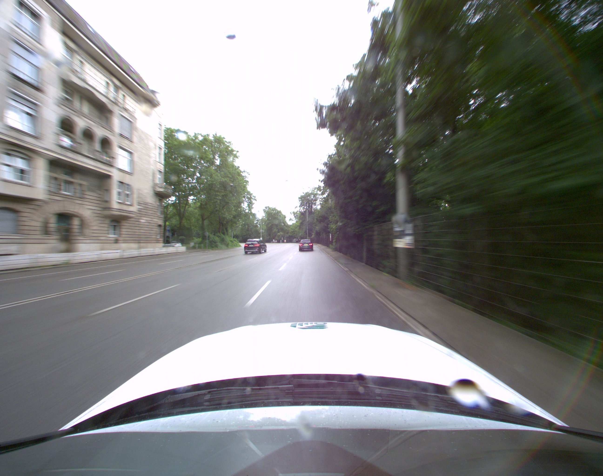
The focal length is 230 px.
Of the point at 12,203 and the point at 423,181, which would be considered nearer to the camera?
the point at 423,181

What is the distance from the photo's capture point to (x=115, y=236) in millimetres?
23127

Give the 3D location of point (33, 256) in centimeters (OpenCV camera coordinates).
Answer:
(-1660, 120, 1374)

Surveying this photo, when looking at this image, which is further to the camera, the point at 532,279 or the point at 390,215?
the point at 390,215

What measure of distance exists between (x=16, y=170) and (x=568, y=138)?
82.3ft

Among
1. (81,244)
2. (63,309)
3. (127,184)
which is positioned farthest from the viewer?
(127,184)

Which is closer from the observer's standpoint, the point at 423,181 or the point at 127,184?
the point at 423,181

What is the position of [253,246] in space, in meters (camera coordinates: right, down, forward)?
(-5.53, 1.01, 24.02)

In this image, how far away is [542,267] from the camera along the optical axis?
3.83m

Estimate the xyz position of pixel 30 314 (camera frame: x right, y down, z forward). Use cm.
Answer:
(-594, 166, 487)

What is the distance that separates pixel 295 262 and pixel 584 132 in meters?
13.3

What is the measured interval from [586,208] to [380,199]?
9.19 meters

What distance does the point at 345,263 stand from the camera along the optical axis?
40.2 feet

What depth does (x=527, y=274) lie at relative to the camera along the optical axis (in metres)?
4.06

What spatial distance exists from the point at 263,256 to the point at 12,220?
55.2ft

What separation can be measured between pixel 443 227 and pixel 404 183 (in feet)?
9.75

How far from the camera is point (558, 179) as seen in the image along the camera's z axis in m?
2.64

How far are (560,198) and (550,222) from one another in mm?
590

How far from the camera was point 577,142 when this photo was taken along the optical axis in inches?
97.3

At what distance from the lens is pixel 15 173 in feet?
48.2

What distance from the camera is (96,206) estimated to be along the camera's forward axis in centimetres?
2077

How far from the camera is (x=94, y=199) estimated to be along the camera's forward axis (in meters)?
20.4

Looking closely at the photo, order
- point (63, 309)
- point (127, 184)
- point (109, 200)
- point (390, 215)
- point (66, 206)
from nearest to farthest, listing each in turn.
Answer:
point (63, 309)
point (390, 215)
point (66, 206)
point (109, 200)
point (127, 184)
